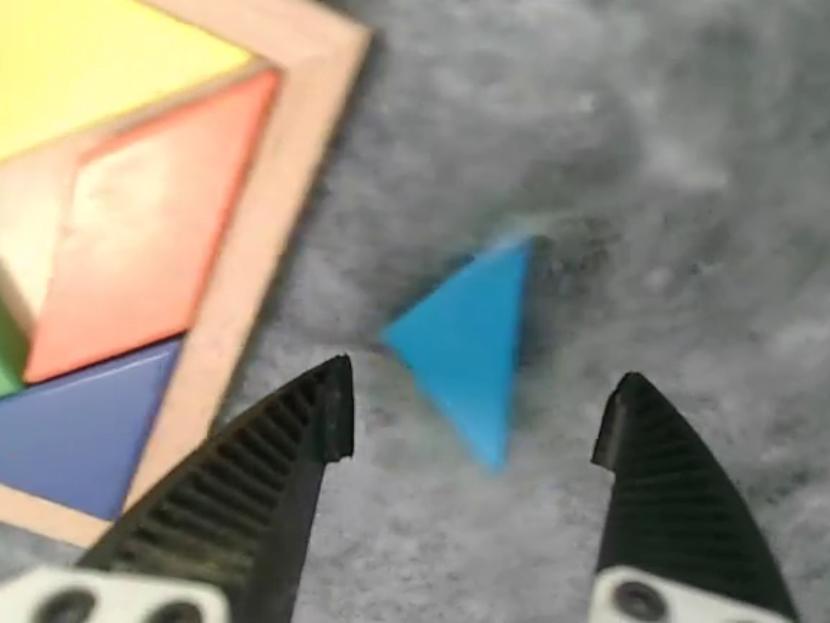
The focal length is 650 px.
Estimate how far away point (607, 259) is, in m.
0.122
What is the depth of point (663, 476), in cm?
9.5
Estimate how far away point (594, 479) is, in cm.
14.1
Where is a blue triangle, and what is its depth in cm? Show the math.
Location: (471, 343)
Opposite edges: (387, 325), (518, 345)
Size in pixels = √((518 - 387)² + (345 - 325)²) = 133 px
Real size ≈ 2.4 cm
Depth = focal length · real size / size in pixels = 650 · 2.4 / 133 = 11.7 cm
